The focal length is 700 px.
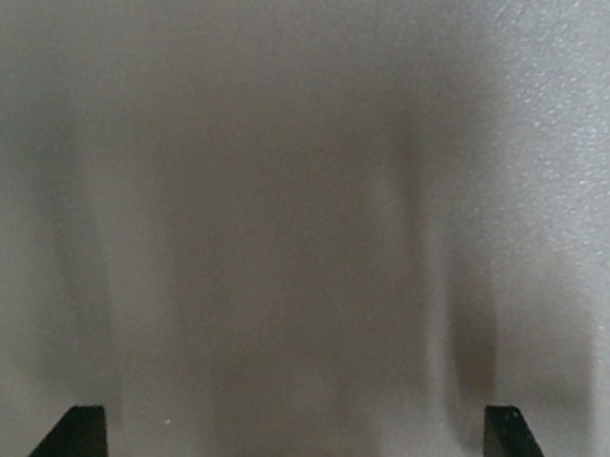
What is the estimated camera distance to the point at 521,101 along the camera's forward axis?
13.3 centimetres

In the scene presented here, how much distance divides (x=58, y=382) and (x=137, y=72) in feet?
0.24

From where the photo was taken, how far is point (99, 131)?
147mm

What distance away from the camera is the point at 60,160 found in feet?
0.49

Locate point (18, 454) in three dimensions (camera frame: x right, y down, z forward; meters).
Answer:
(-0.066, 0.052, 0.169)

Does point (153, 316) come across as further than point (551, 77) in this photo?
Yes

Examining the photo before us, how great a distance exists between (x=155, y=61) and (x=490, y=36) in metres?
0.07

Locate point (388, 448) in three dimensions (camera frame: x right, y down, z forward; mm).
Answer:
(18, 48, 155)

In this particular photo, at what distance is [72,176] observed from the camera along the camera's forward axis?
0.15 metres

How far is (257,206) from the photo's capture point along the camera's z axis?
146 millimetres

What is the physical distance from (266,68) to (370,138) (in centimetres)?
2.5

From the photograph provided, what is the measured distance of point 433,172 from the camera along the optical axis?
139 mm

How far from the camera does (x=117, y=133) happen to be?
0.15 m

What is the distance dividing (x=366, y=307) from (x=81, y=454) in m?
0.06

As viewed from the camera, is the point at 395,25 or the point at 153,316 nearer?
the point at 395,25

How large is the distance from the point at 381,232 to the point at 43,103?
0.08m

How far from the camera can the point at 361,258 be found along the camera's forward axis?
0.15 meters

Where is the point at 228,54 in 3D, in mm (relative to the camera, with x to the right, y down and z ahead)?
(-15, -35, 139)

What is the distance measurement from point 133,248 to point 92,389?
3.5 centimetres

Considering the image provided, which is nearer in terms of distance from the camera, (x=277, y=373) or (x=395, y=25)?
(x=395, y=25)

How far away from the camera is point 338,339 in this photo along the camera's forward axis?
15.1cm
